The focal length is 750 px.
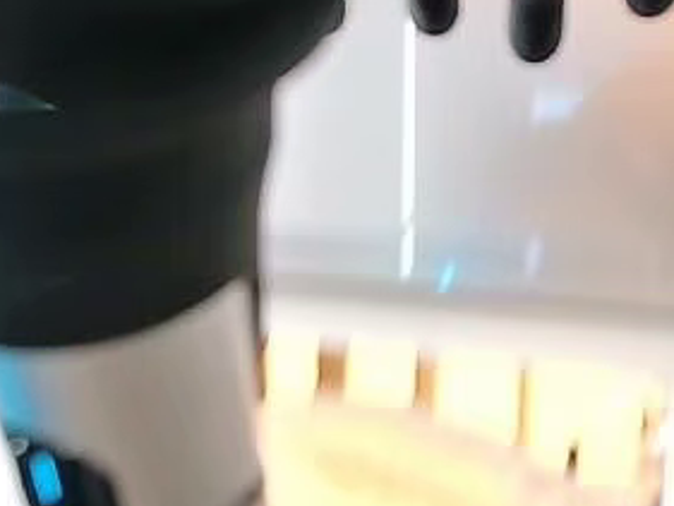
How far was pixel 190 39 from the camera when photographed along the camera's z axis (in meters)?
0.06

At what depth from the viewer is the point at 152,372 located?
6.9 cm

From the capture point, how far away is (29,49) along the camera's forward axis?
0.05m

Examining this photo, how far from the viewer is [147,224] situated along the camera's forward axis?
0.06m

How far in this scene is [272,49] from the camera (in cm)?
6.2

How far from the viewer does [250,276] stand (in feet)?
0.24

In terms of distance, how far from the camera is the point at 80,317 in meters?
0.07

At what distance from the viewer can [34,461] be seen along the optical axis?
0.249 feet

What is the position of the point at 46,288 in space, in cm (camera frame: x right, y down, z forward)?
(-2.3, 0.3, 6.4)

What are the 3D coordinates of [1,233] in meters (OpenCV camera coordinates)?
(-0.025, -0.002, 0.061)

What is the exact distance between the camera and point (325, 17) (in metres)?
0.07

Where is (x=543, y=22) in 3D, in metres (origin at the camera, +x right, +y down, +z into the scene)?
(0.050, -0.056, 0.176)
